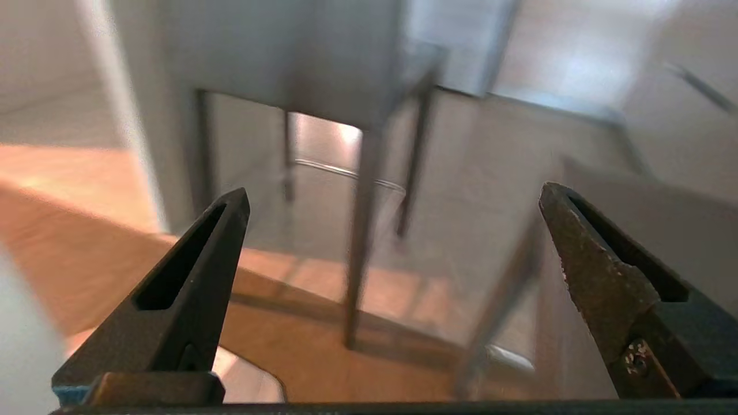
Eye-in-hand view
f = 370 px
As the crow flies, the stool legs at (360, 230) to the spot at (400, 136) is 1.16 meters.
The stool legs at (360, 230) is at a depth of 0.64 meters.
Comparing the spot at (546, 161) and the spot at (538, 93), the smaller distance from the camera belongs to the spot at (546, 161).
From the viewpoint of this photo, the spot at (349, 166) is 1.47 meters away.
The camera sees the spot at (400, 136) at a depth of 1.73 meters.
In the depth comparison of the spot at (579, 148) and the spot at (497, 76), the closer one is the spot at (579, 148).
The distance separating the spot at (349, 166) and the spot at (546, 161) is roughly 0.91 meters.
